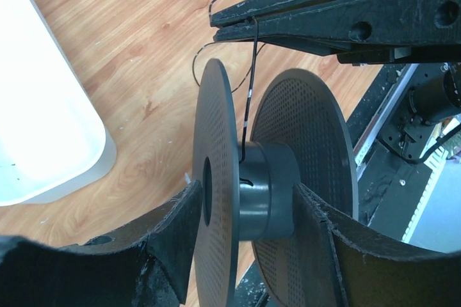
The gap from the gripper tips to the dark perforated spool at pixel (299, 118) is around 0.07 metres.
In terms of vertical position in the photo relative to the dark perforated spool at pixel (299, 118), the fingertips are further down.
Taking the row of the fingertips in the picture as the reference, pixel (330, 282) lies below it.
